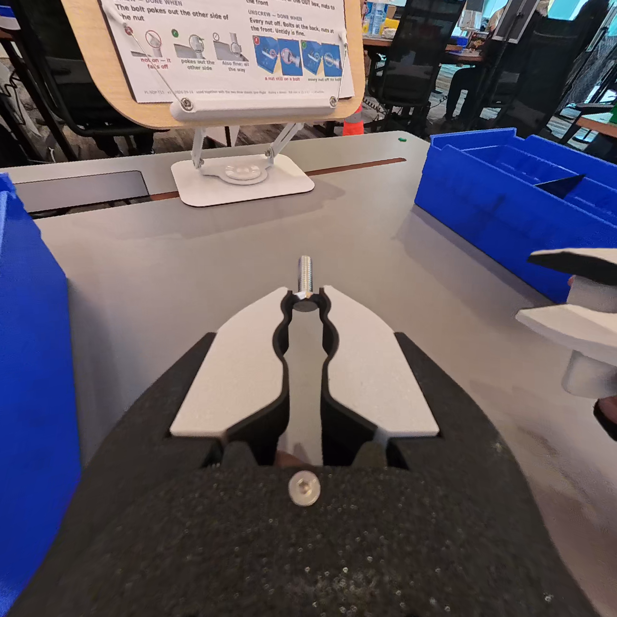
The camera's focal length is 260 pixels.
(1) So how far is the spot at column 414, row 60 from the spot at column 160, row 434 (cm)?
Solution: About 308.7 cm.
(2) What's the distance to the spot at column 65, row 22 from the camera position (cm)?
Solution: I'd say 103.1 cm.
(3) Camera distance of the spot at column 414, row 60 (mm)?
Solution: Maybe 2148 mm.
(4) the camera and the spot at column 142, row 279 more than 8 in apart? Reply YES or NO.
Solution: YES.
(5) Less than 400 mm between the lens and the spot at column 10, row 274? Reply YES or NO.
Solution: YES.
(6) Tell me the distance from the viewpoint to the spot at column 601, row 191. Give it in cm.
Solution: About 38.8 cm.
